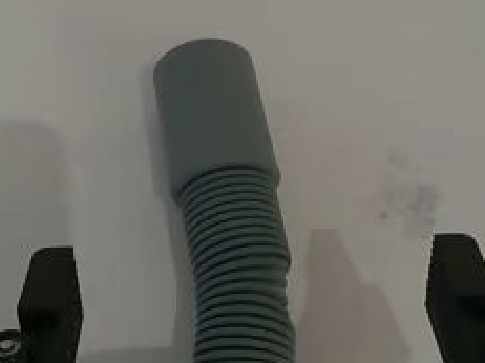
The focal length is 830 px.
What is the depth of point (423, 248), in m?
0.22
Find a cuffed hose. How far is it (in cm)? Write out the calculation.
Pixel: (242, 288)
Opposite edges: (185, 242), (286, 237)
Apparent size = sqrt((286 - 185)^2 + (242 - 237)^2) = 101 px
Real size ≈ 2.3 cm
Distance from the camera = focal length * real size / apparent size = 830 * 2.3 / 101 = 18.9 cm
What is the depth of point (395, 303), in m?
0.21
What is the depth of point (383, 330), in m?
0.21
